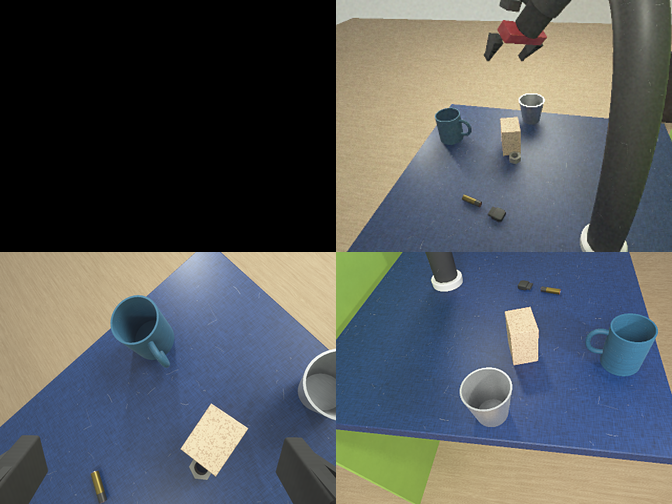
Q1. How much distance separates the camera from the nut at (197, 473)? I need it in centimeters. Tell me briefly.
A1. About 35.4 centimeters.

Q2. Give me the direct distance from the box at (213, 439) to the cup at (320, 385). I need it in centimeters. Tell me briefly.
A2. approx 18.4 centimeters

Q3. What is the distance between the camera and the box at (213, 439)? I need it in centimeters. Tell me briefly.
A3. Depth: 28.5 centimeters.

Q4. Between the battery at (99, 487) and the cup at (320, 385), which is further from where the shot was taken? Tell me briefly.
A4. the battery

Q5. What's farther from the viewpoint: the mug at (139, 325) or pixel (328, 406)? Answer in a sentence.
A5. The mug at (139, 325) is the more distant one.

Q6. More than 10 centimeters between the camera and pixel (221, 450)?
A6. yep

